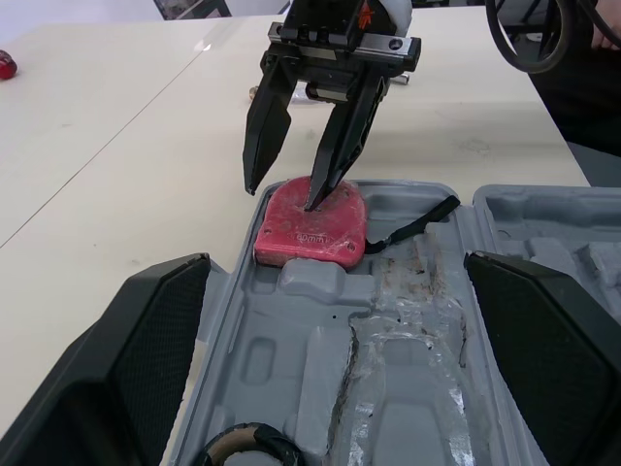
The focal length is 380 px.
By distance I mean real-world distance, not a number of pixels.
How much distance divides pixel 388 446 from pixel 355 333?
50 millimetres

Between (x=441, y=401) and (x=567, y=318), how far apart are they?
10.7 cm

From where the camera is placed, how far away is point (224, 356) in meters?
0.173

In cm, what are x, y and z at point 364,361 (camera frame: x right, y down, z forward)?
(2.6, 5.7, 17.1)

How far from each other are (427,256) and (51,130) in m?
0.402

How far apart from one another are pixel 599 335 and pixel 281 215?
6.69 inches

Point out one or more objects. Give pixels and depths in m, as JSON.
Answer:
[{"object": "grey plastic tool case", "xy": [408, 321], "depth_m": 0.183}, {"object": "red tape measure", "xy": [310, 228], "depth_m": 0.211}]

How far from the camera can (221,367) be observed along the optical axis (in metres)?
0.169

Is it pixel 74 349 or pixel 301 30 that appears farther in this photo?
pixel 301 30

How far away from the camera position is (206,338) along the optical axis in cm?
17.8

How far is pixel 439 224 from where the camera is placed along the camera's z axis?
0.702ft

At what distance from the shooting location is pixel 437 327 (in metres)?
0.178

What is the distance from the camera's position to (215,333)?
0.582ft

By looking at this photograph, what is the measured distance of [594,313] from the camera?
0.064 meters

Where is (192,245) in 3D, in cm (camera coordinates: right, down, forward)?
(-7.4, 0.7, 25.1)

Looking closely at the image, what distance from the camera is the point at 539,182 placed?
0.262 metres

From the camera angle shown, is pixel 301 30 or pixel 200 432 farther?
pixel 301 30
